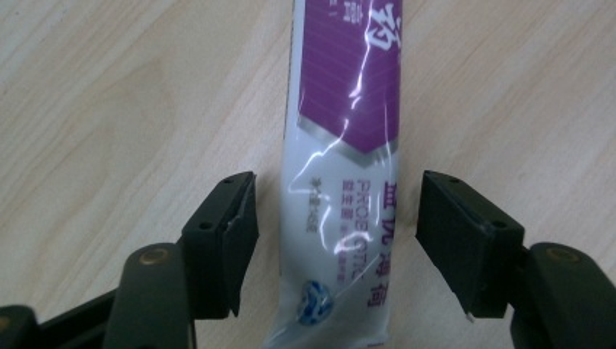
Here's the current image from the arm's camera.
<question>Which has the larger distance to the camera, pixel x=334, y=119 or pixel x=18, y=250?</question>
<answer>pixel x=18, y=250</answer>
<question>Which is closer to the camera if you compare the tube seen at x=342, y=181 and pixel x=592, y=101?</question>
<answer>the tube seen at x=342, y=181</answer>
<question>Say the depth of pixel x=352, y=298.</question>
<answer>9.4 centimetres</answer>
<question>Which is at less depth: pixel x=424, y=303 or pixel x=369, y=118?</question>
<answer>pixel x=369, y=118</answer>
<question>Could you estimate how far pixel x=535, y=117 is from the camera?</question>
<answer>11.6 centimetres</answer>
